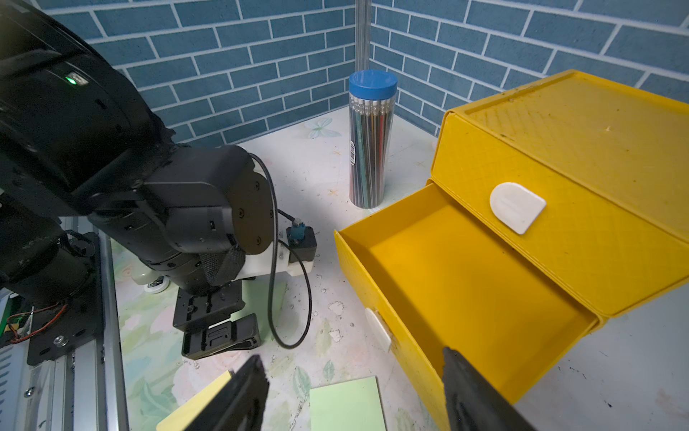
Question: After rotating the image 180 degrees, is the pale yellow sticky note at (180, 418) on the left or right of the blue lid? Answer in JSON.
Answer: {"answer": "right"}

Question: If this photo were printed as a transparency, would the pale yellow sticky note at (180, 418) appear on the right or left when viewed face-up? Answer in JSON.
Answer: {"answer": "left"}

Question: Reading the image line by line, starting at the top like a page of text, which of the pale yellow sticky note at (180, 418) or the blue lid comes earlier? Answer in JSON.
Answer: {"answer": "the blue lid"}

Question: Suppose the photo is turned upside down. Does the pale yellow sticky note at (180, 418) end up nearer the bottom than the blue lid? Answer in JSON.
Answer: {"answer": "no"}

